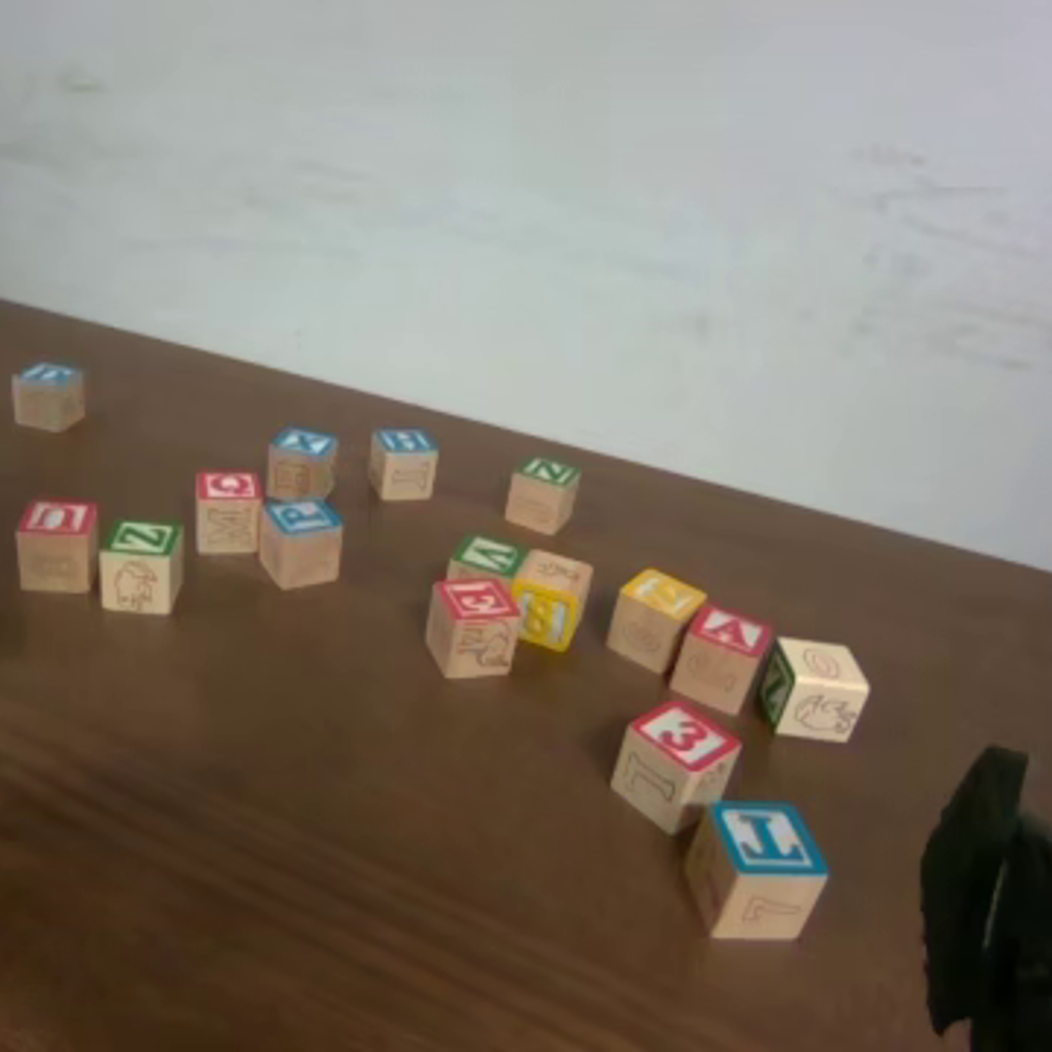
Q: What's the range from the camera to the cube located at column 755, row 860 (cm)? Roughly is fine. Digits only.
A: 29
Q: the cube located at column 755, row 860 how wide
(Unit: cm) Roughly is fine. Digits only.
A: 4
